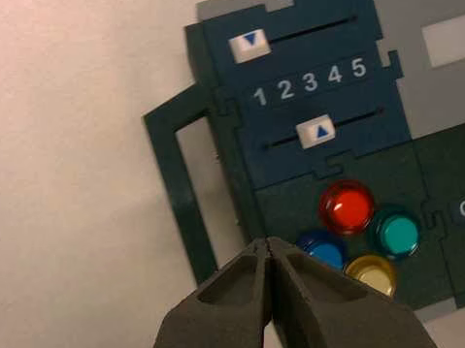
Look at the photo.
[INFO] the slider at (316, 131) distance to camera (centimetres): 22.7
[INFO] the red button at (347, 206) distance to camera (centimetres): 23.5
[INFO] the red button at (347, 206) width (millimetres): 31
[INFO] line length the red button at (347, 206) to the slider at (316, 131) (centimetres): 4.6
